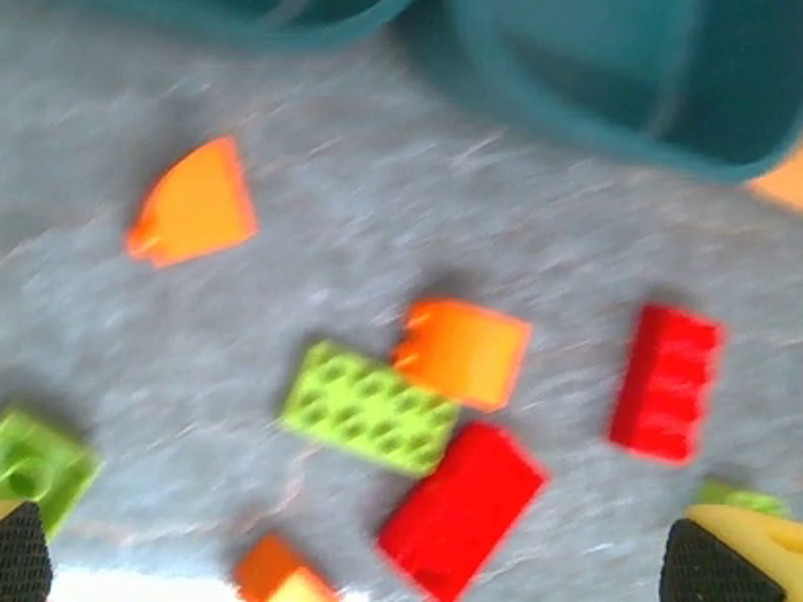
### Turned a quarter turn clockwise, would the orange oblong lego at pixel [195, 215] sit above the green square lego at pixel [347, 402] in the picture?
yes

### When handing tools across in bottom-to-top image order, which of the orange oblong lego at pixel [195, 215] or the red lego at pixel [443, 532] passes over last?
the orange oblong lego

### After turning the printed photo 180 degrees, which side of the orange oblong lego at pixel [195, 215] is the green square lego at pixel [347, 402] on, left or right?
left

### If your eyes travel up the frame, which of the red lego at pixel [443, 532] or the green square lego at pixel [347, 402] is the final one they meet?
the green square lego

